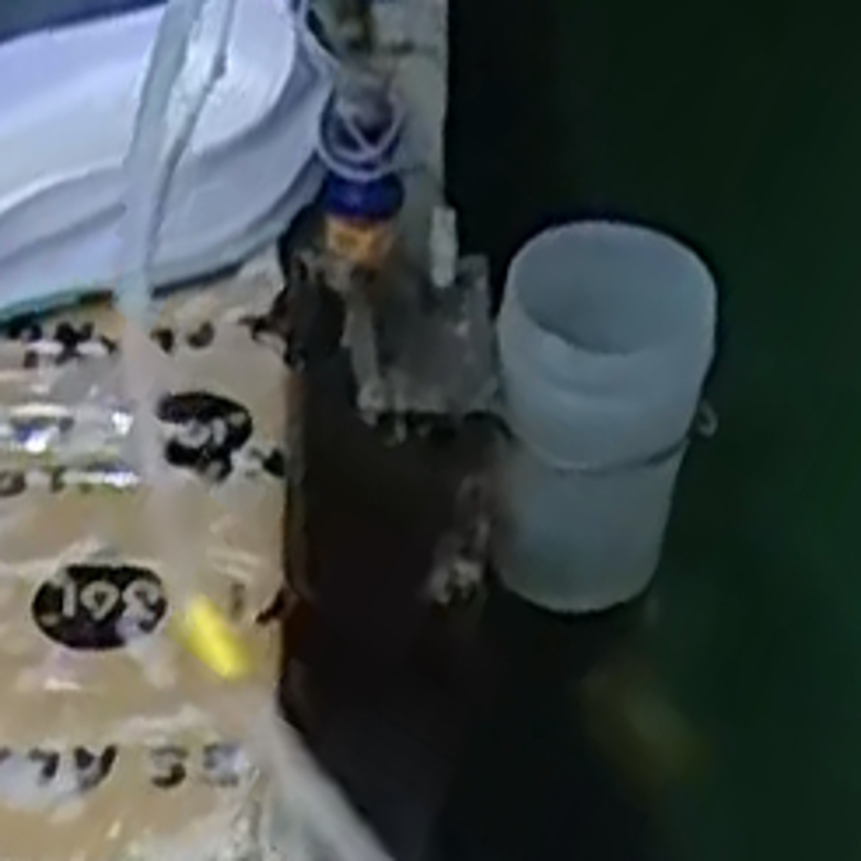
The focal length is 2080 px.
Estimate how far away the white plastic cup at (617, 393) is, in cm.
76.5
